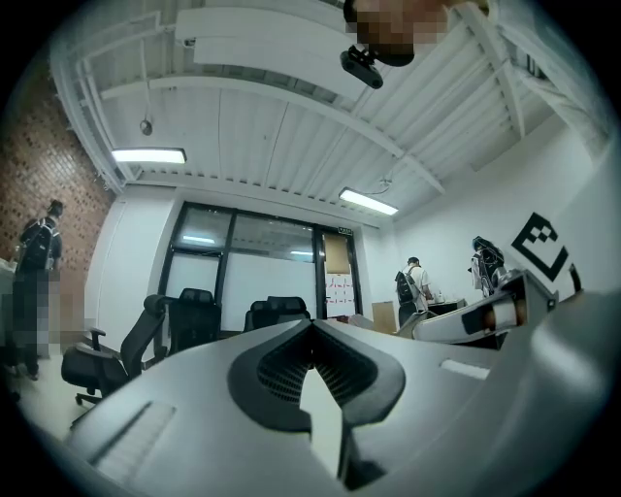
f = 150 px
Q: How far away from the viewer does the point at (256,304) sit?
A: Estimated at 1686 mm.
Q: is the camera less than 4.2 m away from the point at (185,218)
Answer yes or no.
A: Yes.
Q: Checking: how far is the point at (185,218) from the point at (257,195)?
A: approx 1309 mm
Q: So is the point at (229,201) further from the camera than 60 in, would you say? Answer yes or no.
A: Yes.
